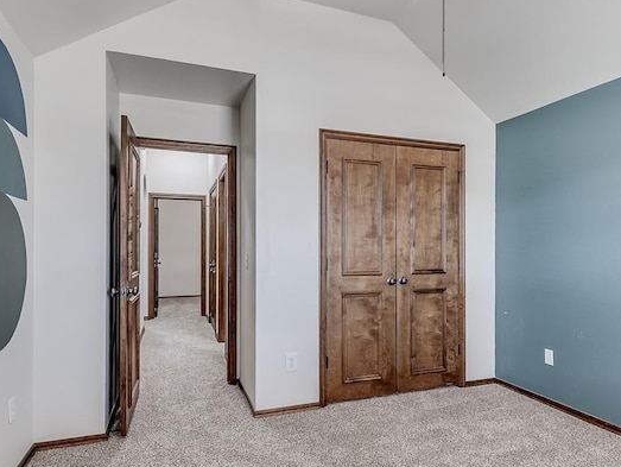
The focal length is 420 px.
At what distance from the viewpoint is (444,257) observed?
350 cm

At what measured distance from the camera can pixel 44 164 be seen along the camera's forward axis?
248cm

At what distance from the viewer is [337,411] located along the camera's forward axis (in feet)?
9.83

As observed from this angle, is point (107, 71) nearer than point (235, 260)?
Yes

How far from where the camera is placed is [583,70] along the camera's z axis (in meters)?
2.76

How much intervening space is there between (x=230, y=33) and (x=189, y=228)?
22.2 feet

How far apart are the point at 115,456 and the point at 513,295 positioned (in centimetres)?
310

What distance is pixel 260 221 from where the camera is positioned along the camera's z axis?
116 inches

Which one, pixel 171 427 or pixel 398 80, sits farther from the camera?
pixel 398 80

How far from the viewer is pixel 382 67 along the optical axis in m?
3.31

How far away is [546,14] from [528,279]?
6.31ft

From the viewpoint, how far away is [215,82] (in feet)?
10.1

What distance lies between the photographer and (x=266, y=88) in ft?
9.74

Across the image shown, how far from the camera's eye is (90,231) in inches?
102

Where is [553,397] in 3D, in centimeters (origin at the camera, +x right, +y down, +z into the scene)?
(182, 122, 312)

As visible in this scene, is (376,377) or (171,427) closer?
(171,427)

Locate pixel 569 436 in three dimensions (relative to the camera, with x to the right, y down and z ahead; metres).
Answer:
(1.61, 1.26, 2.61)

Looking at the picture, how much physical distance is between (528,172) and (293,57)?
2.06 m

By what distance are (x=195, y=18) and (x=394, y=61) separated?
156 centimetres

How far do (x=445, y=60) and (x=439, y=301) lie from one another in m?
1.98

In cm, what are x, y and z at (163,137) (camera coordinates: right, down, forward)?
(-117, -77, 334)
